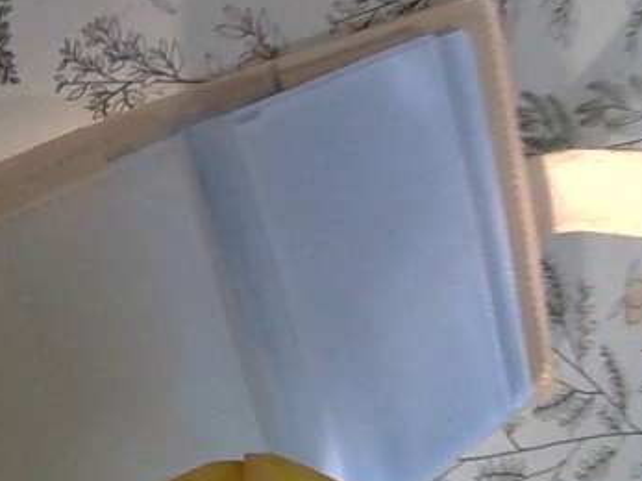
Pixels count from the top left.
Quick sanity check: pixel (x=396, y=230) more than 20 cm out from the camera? no
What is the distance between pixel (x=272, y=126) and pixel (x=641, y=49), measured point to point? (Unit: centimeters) about 12.6 cm
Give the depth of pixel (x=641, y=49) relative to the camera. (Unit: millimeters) about 210 mm
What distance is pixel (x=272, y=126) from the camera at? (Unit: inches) about 5.4 in
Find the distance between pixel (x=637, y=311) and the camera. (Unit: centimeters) about 22.5 cm
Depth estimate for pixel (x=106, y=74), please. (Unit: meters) about 0.122 m
